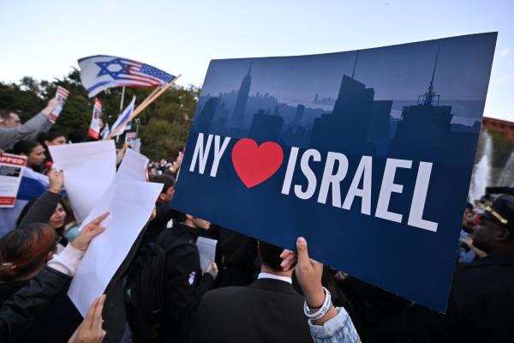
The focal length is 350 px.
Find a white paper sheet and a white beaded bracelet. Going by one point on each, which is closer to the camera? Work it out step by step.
White paper sheet: pixel (114, 238), depth ≈ 88.4 cm
White beaded bracelet: pixel (319, 309), depth ≈ 74.1 cm
Compare the depths: 74.1 < 88.4
Closer to the camera: white beaded bracelet
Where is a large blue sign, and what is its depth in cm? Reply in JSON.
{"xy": [345, 156], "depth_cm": 79.2}
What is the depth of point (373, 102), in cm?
78.7
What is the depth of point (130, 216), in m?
0.885
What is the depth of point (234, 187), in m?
0.938
